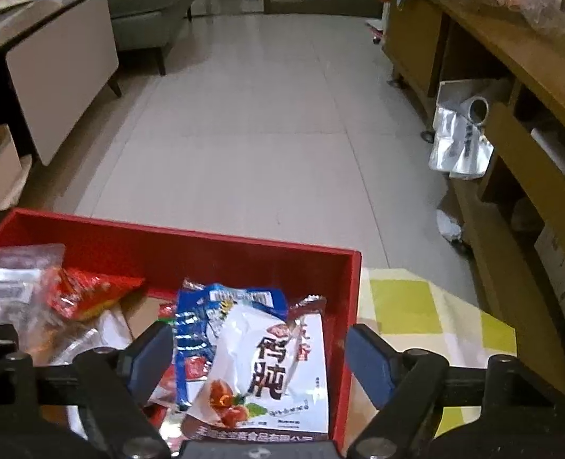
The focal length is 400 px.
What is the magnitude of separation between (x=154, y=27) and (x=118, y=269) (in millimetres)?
1170

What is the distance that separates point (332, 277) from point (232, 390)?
0.111 meters

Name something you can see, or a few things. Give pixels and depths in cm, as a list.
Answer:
- white pouch (271, 375): 18.6 cm
- blue bag (223, 305): 23.4 cm

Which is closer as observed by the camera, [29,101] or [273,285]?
[273,285]

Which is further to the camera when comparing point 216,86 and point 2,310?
point 216,86

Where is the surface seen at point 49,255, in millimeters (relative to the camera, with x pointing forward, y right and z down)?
(240, -160, 17)

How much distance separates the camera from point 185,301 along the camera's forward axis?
0.801 feet

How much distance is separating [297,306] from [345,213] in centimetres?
54.3

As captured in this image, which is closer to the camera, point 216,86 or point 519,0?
point 519,0

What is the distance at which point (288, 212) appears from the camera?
791 millimetres

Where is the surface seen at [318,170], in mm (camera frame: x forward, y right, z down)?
(899, 83, -135)

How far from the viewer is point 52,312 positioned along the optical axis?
21.9cm

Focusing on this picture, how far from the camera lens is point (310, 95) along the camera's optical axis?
1.196 m

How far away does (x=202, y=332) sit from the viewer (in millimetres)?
219

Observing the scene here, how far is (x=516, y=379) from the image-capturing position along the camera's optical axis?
7.4 centimetres

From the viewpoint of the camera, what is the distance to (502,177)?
22.64 inches

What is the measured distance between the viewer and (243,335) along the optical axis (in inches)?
8.01

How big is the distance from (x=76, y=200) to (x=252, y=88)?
68.0cm
